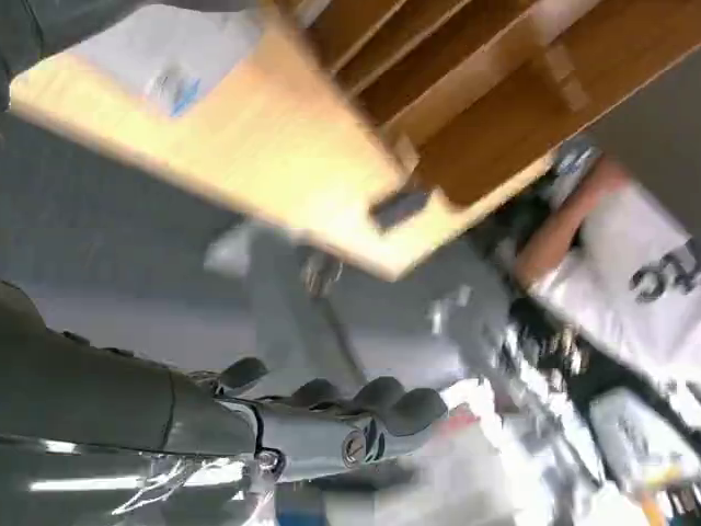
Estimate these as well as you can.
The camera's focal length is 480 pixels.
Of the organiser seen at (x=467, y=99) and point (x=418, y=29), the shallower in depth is point (x=418, y=29).
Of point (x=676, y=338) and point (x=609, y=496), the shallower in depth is point (x=676, y=338).
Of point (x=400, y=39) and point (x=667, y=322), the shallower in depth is point (x=400, y=39).
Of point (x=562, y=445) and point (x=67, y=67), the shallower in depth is point (x=67, y=67).
